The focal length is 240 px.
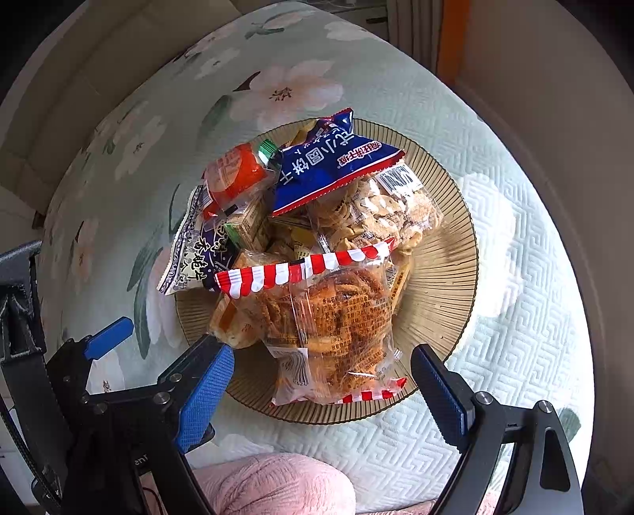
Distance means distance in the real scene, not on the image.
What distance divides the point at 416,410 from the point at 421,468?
8.6 centimetres

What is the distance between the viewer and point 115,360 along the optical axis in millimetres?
330

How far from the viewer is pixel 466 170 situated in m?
0.251

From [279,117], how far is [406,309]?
341 millimetres

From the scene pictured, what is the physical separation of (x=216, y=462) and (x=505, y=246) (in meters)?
0.477

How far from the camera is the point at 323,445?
0.760 feet

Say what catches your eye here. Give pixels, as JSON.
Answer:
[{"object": "ribbed amber plate", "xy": [443, 285]}, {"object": "blue packet", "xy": [328, 166]}]

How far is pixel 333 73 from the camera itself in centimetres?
32.9

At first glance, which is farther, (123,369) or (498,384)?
(123,369)

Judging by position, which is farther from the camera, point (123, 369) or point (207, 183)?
point (123, 369)

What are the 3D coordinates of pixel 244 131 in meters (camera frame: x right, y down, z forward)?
(-0.121, -0.239, 0.343)

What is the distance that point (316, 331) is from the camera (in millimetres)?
169

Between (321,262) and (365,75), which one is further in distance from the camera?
(365,75)

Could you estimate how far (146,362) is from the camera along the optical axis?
1.023 feet

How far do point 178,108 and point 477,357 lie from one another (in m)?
0.777

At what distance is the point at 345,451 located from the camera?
0.226 m

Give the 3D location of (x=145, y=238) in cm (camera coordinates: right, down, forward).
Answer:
(-31.3, -6.6, 36.0)

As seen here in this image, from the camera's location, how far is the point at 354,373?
0.179m
